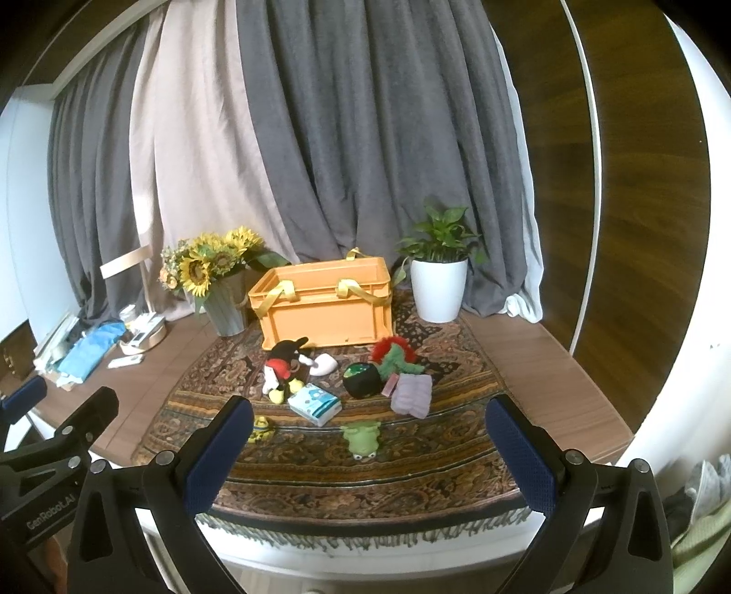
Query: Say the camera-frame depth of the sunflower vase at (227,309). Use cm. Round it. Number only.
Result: 65
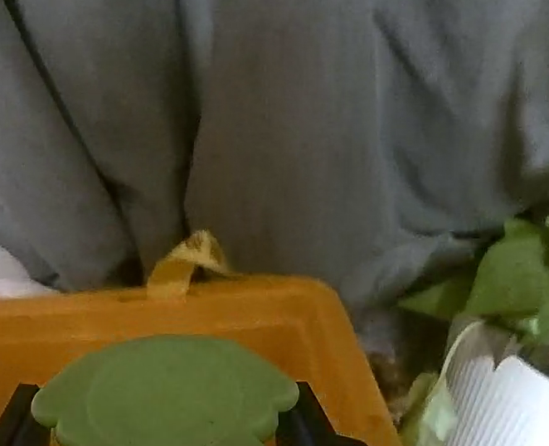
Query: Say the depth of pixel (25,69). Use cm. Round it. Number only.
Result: 24
